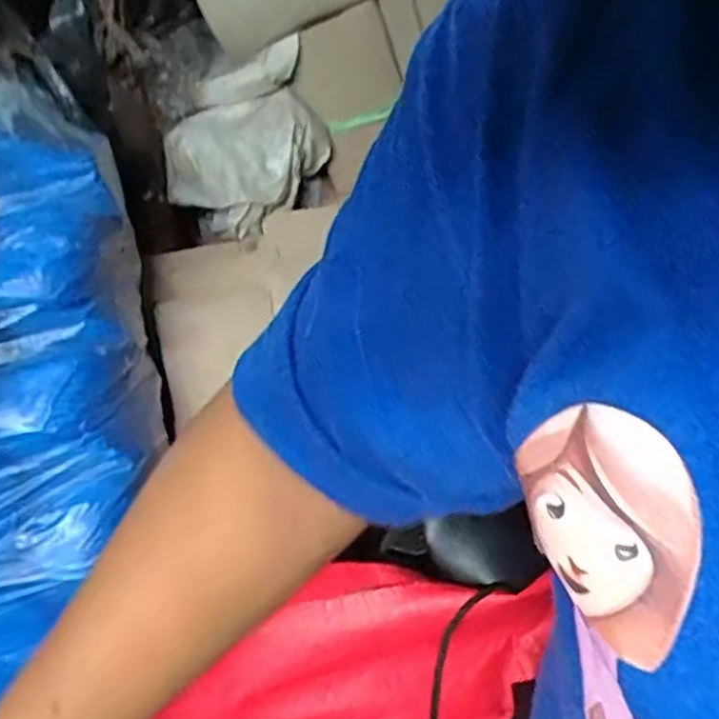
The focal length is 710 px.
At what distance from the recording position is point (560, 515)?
13.9 centimetres

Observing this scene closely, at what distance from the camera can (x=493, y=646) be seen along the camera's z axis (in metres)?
0.447

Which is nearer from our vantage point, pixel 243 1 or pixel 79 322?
pixel 79 322

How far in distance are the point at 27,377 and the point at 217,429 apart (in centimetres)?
23.6

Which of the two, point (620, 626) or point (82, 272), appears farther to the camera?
point (82, 272)

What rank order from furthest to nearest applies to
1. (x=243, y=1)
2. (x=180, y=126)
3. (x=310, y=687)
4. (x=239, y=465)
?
(x=180, y=126) → (x=243, y=1) → (x=310, y=687) → (x=239, y=465)

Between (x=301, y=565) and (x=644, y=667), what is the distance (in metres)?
0.221

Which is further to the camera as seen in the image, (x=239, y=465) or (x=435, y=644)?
(x=435, y=644)

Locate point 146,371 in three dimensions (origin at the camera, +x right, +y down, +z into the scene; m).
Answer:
(-0.172, 0.010, 0.570)

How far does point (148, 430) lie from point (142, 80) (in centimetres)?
30.4

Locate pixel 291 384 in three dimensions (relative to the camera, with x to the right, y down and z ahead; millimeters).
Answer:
(-26, 10, 274)

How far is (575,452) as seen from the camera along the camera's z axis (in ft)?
0.451

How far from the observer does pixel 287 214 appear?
2.291 ft

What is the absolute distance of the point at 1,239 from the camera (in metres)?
0.462

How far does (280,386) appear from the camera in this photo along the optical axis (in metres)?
0.279

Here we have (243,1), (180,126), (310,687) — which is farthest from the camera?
(180,126)

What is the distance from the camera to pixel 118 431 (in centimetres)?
52.4

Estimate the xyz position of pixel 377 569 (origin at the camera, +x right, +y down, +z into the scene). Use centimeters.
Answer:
(1.0, 12.2, 40.9)

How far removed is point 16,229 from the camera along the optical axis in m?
0.462

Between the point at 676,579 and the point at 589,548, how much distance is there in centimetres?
1.6

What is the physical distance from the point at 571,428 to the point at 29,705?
281mm

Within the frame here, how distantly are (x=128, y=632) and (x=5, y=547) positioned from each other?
25.1 centimetres

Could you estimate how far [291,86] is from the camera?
667 mm
